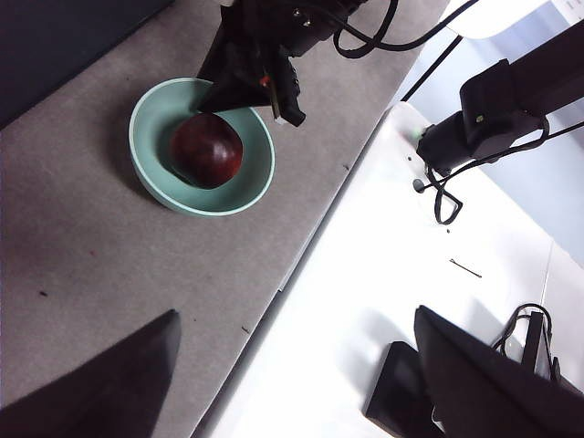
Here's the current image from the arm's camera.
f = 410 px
Measured from the camera, the plum is 0.334 metres away.
Getting the TCP in line with the plum takes 0.075 metres to the left and 0.007 metres up.
